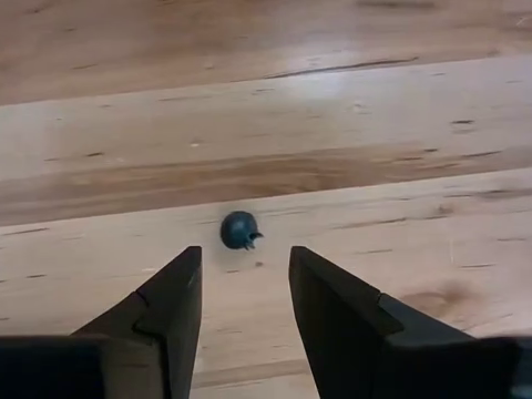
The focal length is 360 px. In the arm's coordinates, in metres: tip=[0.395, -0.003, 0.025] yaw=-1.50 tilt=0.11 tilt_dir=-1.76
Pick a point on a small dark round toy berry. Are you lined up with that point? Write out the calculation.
Small dark round toy berry: at (241, 231)
Where the gripper would land: (239, 226)
Gap right in the image: about 0.001 m
Gap up in the image: about -0.002 m
Image right, in the arm's axes = (cos(yaw), sin(yaw)) = (cos(-1.50), sin(-1.50)) = (0.071, -0.997)
Image up, in the arm's axes = (-sin(yaw), cos(yaw)) = (0.997, 0.071)
Move = gap right * image right + gap up * image up = 0.001 * (0.071, -0.997) + (-0.002) * (0.997, 0.071) = (-0.002, -0.001) m
New position = tip + move = (0.395, -0.003) + (-0.002, -0.001) = (0.393, -0.004) m
Distance to move = sqrt((-0.002)^2 + (-0.001)^2) = 0.002 m
Lined up (within 0.02 m)? 0.002 < 0.02, so yes
